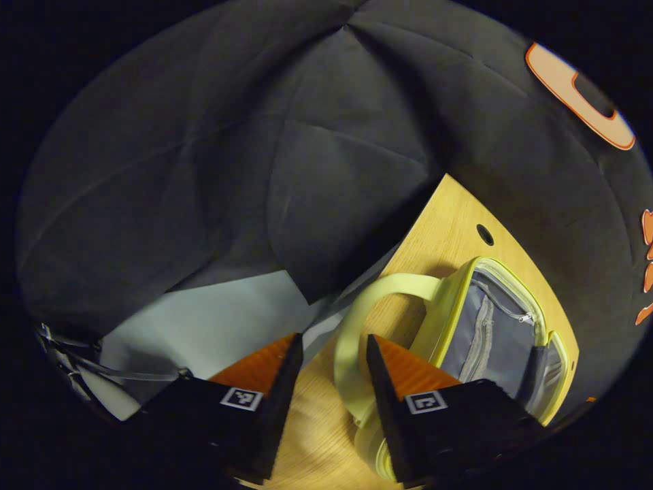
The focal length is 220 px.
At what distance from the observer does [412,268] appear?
24.4 cm

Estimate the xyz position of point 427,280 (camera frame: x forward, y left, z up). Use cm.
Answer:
(19.5, -9.9, -3.9)

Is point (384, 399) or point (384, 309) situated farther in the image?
point (384, 309)

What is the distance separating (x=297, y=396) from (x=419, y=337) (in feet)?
0.386

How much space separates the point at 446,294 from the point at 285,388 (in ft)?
0.524

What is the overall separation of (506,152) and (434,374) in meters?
0.527

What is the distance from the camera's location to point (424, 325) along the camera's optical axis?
0.170 m

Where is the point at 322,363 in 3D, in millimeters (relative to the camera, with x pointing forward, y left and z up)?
(144, 4, -103)

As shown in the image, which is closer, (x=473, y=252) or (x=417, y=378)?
(x=417, y=378)

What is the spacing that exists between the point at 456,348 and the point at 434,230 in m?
0.205

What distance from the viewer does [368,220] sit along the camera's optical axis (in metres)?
0.611

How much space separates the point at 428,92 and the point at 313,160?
0.340 meters

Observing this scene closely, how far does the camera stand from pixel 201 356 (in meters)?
0.594

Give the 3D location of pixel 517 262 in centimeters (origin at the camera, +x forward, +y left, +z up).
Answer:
(38.9, -47.8, -4.7)

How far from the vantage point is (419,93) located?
346 millimetres

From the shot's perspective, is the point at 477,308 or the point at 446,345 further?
the point at 477,308

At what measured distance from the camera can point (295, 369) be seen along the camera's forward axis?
0.353ft

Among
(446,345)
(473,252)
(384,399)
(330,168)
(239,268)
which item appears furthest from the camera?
(239,268)

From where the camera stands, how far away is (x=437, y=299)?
7.09 inches

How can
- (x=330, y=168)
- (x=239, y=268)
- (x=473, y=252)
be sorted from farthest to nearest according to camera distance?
(x=239, y=268) > (x=330, y=168) > (x=473, y=252)

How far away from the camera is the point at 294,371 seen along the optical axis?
0.106m

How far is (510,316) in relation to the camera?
215mm

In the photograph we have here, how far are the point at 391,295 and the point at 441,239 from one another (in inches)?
6.67
